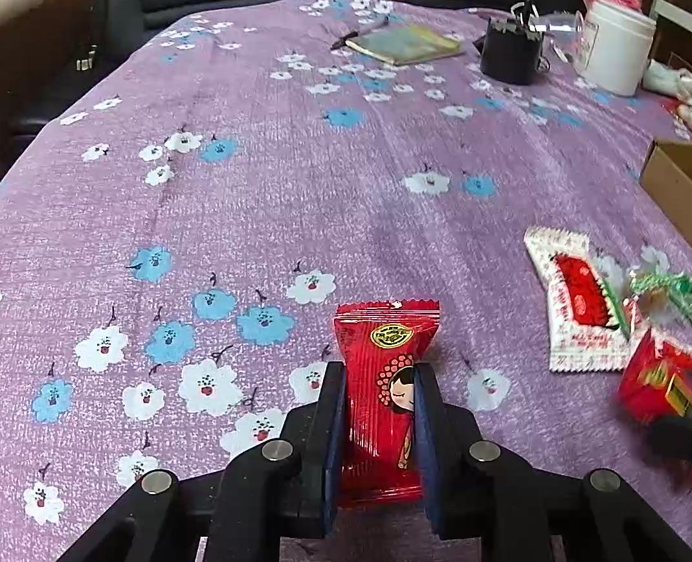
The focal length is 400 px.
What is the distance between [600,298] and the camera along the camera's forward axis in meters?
0.148

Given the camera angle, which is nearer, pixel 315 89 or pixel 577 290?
pixel 577 290

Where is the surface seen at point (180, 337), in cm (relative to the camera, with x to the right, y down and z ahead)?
(-6.9, 2.4, 15.5)

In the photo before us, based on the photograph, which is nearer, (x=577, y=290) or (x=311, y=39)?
(x=577, y=290)

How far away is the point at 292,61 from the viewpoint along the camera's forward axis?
34.8cm

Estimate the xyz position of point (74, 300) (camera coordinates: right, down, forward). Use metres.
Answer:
(-0.134, 0.010, 0.163)

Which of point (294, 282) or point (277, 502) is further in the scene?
point (294, 282)

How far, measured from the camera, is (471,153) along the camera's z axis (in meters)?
0.240

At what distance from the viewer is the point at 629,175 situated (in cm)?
23.5

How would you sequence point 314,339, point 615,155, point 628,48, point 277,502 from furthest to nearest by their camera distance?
1. point 628,48
2. point 615,155
3. point 314,339
4. point 277,502

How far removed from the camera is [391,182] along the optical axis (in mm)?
218

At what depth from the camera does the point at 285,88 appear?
301 millimetres

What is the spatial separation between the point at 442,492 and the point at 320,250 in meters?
0.132

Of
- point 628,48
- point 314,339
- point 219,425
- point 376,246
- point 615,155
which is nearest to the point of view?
point 219,425

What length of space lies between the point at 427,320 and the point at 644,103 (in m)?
0.454

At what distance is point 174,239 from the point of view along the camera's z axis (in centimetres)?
18.9

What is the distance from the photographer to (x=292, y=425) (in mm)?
94

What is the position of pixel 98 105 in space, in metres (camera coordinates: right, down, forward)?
(-0.226, -0.154, 0.282)

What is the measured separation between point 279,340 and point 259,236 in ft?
0.198

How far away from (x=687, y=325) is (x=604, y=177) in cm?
12.4

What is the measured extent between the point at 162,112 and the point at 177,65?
0.119 meters

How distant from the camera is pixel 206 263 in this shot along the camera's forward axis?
18.0 cm

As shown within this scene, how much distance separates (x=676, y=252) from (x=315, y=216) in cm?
22.5
